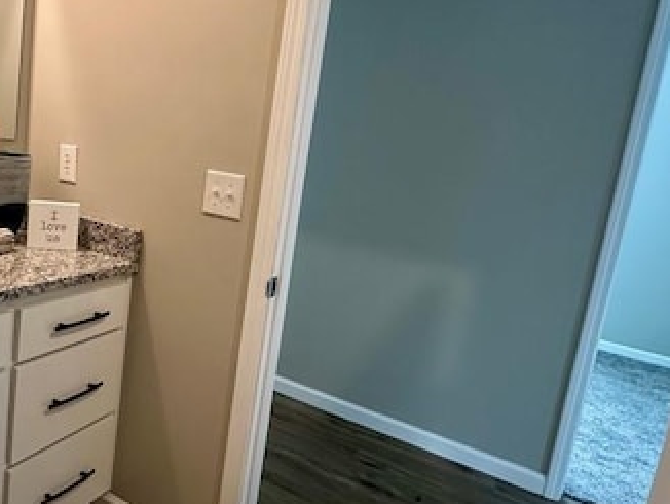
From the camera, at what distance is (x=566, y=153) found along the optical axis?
228 cm

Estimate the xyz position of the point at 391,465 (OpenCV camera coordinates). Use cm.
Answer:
(21, 89, 247)

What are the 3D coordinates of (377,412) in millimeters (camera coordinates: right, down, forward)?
(168, 744, 2729)

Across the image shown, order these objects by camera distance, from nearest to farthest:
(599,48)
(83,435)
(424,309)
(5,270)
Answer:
(5,270), (83,435), (599,48), (424,309)

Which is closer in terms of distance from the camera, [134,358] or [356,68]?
[134,358]

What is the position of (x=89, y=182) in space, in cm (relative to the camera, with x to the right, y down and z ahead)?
(-79, -22, 165)

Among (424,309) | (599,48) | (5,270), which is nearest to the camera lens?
(5,270)

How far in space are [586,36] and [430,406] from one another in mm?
1623

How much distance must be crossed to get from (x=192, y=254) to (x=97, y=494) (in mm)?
848

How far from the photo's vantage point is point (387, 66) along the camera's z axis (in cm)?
250

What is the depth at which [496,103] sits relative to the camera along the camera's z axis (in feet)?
7.71

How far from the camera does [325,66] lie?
261cm

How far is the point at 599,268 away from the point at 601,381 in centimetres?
208

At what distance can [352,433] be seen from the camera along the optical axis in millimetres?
2685

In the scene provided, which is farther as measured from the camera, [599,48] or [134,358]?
[599,48]

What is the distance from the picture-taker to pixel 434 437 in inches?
103

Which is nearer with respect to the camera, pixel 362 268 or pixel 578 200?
pixel 578 200

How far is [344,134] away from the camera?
104 inches

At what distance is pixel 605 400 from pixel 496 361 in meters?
1.62

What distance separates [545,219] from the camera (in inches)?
92.1

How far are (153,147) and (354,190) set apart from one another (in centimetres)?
126

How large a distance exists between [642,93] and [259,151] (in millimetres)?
1467

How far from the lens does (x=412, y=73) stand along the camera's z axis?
2466mm
